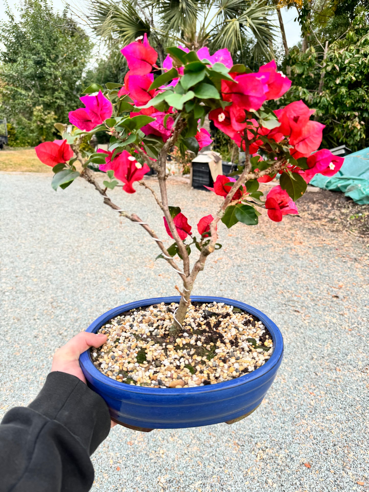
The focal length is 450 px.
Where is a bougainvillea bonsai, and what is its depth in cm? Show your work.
Location: (178, 125)
Opposite edges: (55, 125), (341, 162)
Size in pixels = √((341 - 55)² + (162 - 125)²) = 288 px
Real size ≈ 34.9 cm
Depth = focal length × real size / size in pixels = 450 × 34.9 / 288 = 54.5 cm
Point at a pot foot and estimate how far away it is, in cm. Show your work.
Location: (131, 426)
Opposite edges: (110, 417), (150, 431)
Size in pixels = √((150 - 110)² + (431 - 417)²) = 42 px
Real size ≈ 5.7 cm
Depth = focal length × real size / size in pixels = 450 × 5.7 / 42 = 61.1 cm
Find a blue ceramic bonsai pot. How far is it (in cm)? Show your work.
Location: (183, 399)
Opposite edges: (91, 388), (274, 377)
Size in pixels = √((274 - 91)² + (388 - 377)²) = 183 px
Real size ≈ 23.1 cm
Depth = focal length × real size / size in pixels = 450 × 23.1 / 183 = 56.8 cm
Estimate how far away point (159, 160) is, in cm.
59.2
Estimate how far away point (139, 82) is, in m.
0.532
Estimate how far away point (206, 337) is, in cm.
70.8
